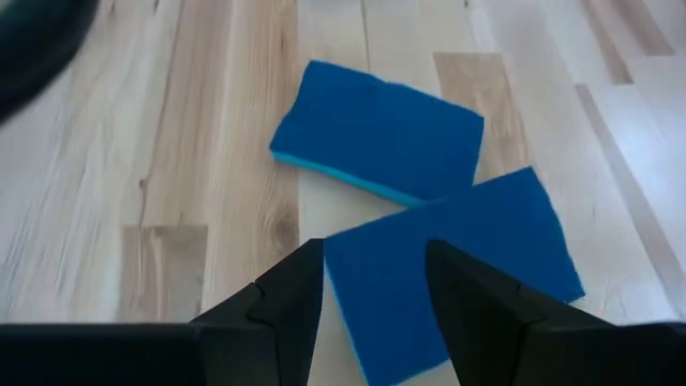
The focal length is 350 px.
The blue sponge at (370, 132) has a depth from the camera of 182 mm.
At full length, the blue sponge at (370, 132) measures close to 101 mm.
